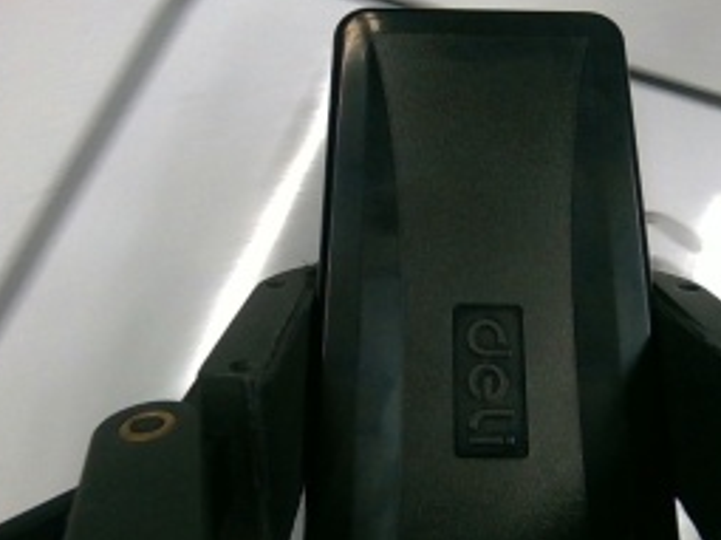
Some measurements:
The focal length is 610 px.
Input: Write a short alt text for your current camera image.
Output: Close-up of a black block-shaped item with an embossed logo, framed by a robot's dark gripper jaws over a glossy light surface.
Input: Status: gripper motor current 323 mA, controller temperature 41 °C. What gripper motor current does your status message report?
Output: The gripper motor current is reported as 323 mA.
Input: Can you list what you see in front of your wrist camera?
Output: I see a black rectangular object between dark gripper fingers, with a shiny pale surface behind it.
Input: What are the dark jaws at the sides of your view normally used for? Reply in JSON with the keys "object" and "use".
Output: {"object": "gripper jaws", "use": "grasping and holding objects"}
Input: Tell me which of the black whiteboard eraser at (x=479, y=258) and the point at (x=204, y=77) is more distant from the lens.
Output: point at (x=204, y=77)
